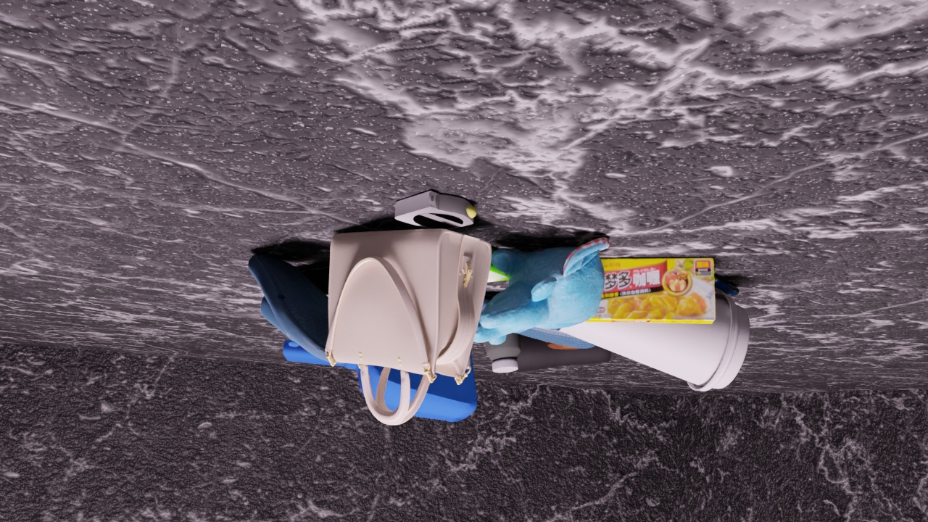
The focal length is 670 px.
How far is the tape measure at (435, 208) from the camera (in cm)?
63.3
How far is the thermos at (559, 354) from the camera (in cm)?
130.3
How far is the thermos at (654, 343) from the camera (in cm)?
87.3
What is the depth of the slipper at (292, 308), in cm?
81.5
